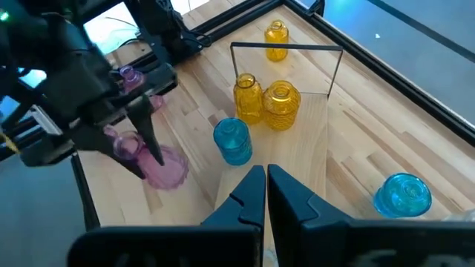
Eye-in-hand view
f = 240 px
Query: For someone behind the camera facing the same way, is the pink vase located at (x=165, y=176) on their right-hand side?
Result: no
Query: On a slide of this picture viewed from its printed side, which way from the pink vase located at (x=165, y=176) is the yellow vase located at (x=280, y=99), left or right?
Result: right
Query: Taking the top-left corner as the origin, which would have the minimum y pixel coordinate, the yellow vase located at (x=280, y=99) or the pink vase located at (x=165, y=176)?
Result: the yellow vase
